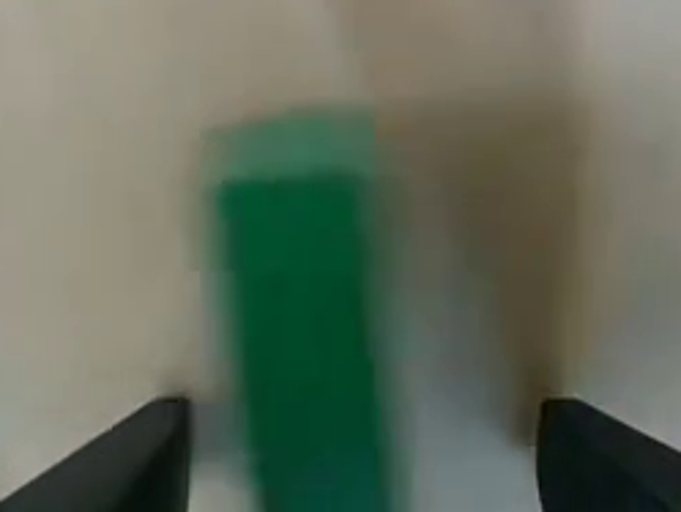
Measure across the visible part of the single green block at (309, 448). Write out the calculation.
Real span ≈ 1.6 cm
Endpoints: (247, 453), (388, 442)
Span in the image = sqrt((388 - 247)^2 + (453 - 442)^2) = 141 px
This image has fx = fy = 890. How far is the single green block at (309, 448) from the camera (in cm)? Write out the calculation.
Depth = focal length * real span / span in the image = 890 * 1.6 / 141 = 10.1 cm
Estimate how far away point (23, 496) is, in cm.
7.7
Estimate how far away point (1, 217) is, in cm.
10.4
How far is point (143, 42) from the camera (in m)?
0.097
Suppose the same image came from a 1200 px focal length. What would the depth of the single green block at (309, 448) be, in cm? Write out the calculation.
Depth = focal length * real span / span in the image = 1200 * 1.6 / 141 = 13.6 cm
